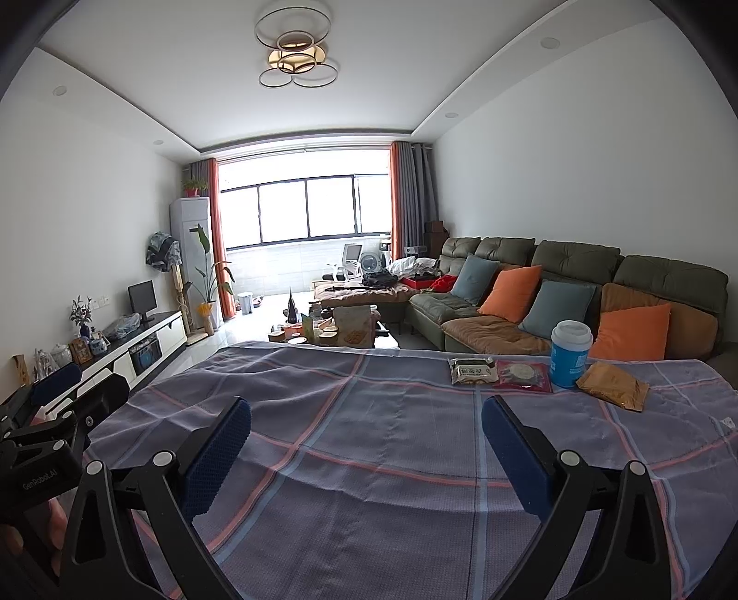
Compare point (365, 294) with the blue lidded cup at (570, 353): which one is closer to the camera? The blue lidded cup at (570, 353).
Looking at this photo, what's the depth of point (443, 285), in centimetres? 252.4 centimetres.
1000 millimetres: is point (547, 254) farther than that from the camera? Yes.
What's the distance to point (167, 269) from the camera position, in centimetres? 268.8 centimetres.
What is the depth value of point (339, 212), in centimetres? 443.4 centimetres.
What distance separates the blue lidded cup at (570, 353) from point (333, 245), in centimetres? 458.1 centimetres.
